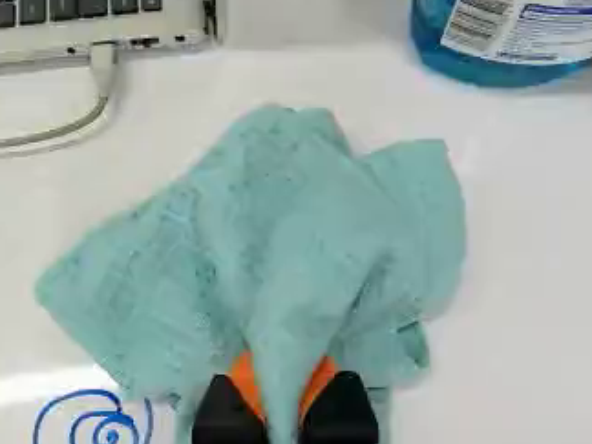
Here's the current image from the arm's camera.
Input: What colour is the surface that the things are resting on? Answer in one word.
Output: White
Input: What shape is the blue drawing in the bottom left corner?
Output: It is a spiral.
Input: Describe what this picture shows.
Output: A gripper with black and orange fingers is pinching a crumpled teal cloth on a white surface, with part of a laptop, a cable and a container of blue liquid near the top and a blue drawing at the bottom left.
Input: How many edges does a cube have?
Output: A cube has twelve edges.
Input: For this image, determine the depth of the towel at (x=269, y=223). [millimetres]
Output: It's 187 mm away.
